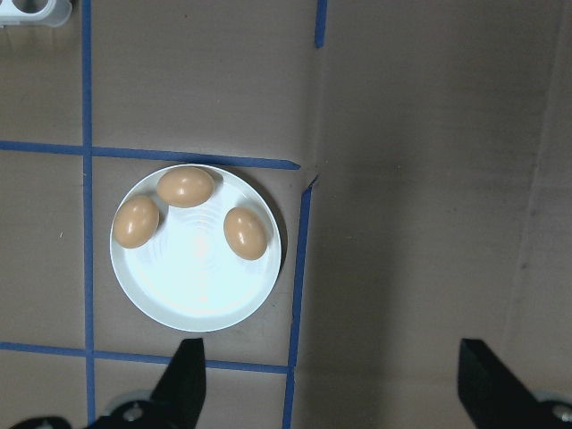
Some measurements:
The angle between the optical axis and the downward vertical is 11°.
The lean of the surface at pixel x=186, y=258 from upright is 89°.
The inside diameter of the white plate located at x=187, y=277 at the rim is 17 centimetres.
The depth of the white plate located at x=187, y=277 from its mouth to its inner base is 1 centimetre.
